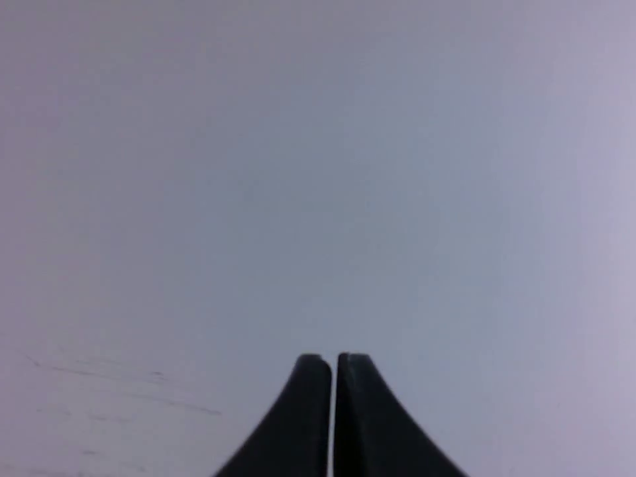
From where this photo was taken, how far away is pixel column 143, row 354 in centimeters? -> roughly 32.3 cm
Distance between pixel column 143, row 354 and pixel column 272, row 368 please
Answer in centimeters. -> roughly 7.0 cm
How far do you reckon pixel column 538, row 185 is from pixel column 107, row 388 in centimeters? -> roughly 26.6 cm
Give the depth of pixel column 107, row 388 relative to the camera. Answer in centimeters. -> roughly 32.1 cm
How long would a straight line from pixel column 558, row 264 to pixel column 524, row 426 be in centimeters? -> roughly 9.5 cm
